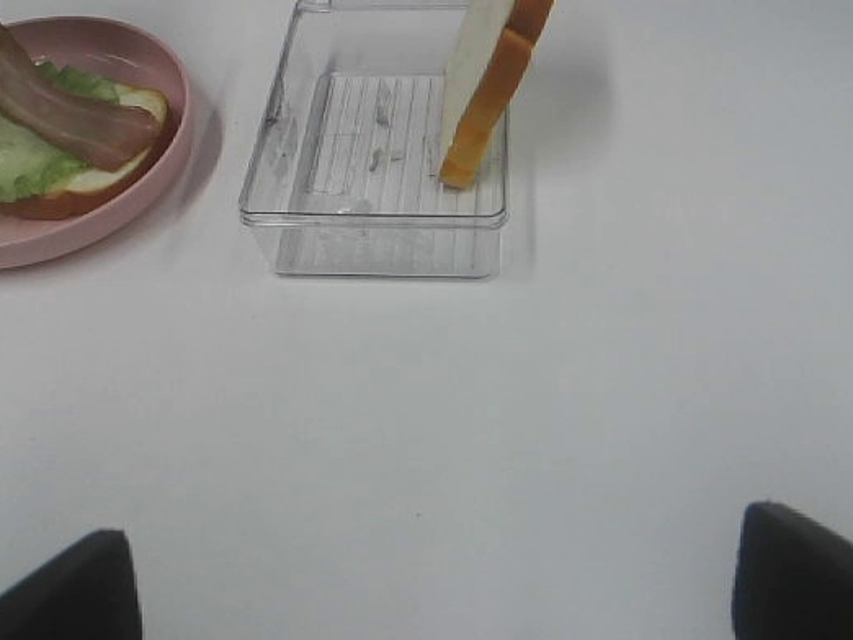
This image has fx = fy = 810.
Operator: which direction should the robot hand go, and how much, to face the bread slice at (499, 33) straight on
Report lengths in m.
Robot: Right by 0.043 m / up by 0.079 m
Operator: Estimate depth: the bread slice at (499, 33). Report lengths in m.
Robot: About 0.384 m
